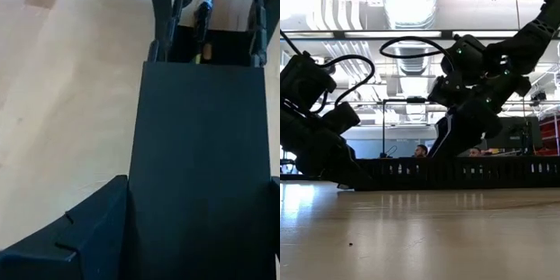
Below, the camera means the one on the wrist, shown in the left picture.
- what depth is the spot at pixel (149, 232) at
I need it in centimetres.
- It's 8.3 centimetres away.
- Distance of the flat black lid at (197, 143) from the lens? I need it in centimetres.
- That's 9.0 centimetres.
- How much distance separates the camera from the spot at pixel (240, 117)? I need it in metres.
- Depth: 0.092 metres.
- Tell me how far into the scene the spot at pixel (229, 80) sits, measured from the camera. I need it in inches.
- Roughly 3.8 inches from the viewpoint.
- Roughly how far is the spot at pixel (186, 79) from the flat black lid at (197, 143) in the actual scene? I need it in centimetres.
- Around 2.4 centimetres, point to point.
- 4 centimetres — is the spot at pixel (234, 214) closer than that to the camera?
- No.
